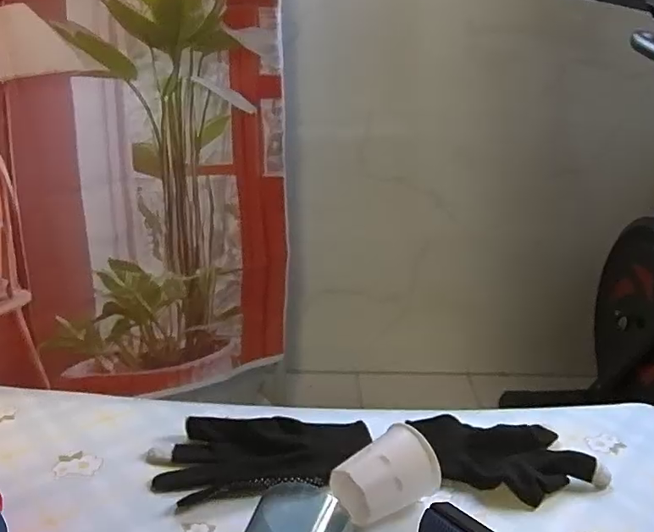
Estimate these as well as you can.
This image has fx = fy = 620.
Guess how far the white paper cup at column 386, row 472 is from the lens. Answer in centimetres. A rough figure will do. Spell it out. Answer: Forty-five centimetres.
Judging from the image, how far is the floral-print tablecloth at column 107, row 515 from the white paper cup at column 386, row 472? Answer in centimetres. A rough figure will do. Spell it out. Answer: Twenty-two centimetres.
For this image, determine the depth of the floral-print tablecloth at column 107, row 515. Answer in centimetres. A rough figure will do. Spell it out. Answer: Forty-five centimetres.
Quick one: depth of the point at column 47, row 499? Answer in centimetres. A rough figure will do. Spell it out. Answer: Forty-six centimetres.
How far is the point at column 98, row 101 from me, looking through this camera? Answer in centimetres. A rough figure will do. Spell it out. Answer: Ninety-five centimetres.
